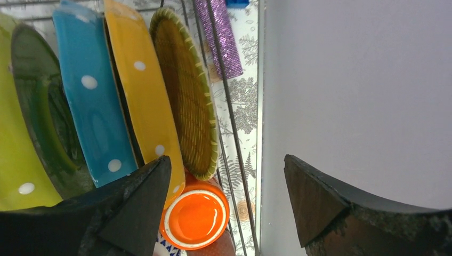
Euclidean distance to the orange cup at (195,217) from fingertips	0.14 metres
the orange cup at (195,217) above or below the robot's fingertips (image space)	Below
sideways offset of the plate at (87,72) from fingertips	Left 0.08 metres
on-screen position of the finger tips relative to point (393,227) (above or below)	Above
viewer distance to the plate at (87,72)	0.13 metres
